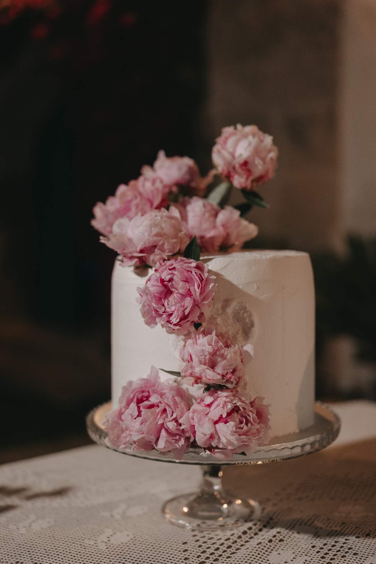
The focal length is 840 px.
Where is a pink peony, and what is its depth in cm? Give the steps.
Position in the image: (148, 417)
Edge pixels: (106, 439), (187, 400)
Size in pixels = sqrt((187 - 106)**2 + (439 - 400)**2) = 90 px
True size ~ 9.4 cm
Depth = focal length * true size / size in pixels = 840 * 9.4 / 90 = 87.7 cm
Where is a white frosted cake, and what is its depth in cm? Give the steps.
Position in the image: (247, 318)
Edge pixels: (113, 318), (313, 336)
Size in pixels = sqrt((313 - 113)**2 + (336 - 318)**2) = 201 px
True size ~ 22.7 cm
Depth = focal length * true size / size in pixels = 840 * 22.7 / 201 = 94.9 cm
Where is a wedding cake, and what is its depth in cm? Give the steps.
Position in the image: (204, 310)
Edge pixels: (216, 456), (222, 129)
Size in pixels = sqrt((222 - 216)**2 + (456 - 129)**2) = 327 px
True size ~ 36.3 cm
Depth = focal length * true size / size in pixels = 840 * 36.3 / 327 = 93.2 cm
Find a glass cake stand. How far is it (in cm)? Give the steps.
Position in the image: (212, 492)
Edge pixels: (93, 440), (332, 442)
Size in pixels = sqrt((332 - 93)**2 + (442 - 440)**2) = 239 px
True size ~ 28.1 cm
Depth = focal length * true size / size in pixels = 840 * 28.1 / 239 = 98.8 cm
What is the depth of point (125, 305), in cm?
97.6
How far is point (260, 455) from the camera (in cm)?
88.2
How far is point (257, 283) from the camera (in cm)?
92.7
